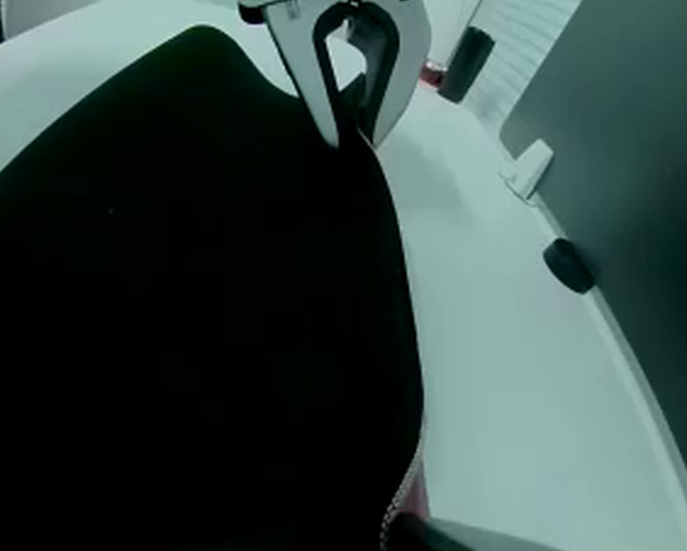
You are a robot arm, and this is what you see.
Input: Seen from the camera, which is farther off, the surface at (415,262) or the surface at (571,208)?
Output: The surface at (571,208).
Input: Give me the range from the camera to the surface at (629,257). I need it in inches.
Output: About 9.5 inches.
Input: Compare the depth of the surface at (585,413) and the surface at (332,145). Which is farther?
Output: The surface at (332,145).
